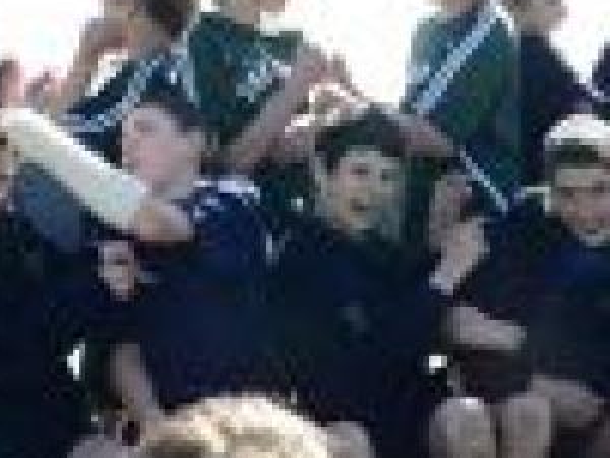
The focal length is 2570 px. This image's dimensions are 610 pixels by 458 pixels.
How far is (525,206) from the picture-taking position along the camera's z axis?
7.44m

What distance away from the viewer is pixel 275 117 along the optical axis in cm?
749

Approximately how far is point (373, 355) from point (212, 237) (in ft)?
1.90

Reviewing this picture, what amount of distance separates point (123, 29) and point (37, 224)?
0.94 metres

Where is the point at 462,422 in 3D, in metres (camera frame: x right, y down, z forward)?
(0.43, 0.53, 7.05)

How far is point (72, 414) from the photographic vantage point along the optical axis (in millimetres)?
7096

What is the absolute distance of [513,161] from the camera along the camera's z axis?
304 inches

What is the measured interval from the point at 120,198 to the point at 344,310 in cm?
75

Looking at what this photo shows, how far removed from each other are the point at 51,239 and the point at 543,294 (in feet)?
4.59

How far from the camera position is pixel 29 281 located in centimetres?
694

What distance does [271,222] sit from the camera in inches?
287

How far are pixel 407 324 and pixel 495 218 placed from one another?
1.53 ft

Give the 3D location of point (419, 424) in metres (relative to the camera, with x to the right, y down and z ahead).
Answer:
(0.33, 0.55, 7.29)

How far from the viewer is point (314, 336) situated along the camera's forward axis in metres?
7.21

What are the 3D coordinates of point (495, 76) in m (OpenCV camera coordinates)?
(0.56, -0.45, 7.56)

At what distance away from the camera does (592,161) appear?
721 centimetres

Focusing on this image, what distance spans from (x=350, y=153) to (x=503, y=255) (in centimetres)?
55

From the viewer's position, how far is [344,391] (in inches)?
284
